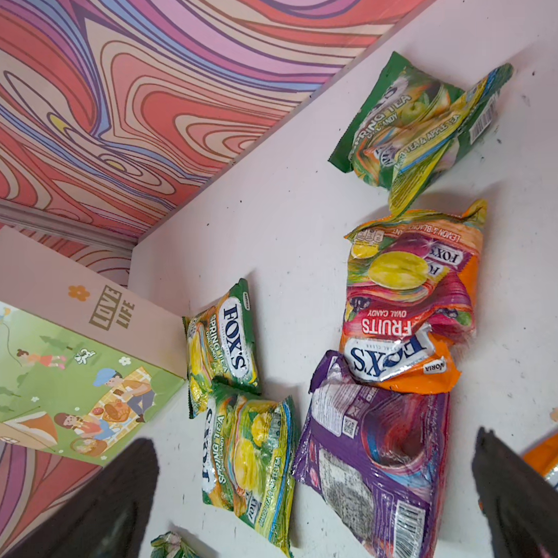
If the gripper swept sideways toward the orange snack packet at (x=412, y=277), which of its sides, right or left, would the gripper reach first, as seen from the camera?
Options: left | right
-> left
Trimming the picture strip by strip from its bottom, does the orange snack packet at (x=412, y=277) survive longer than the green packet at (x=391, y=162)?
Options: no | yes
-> no
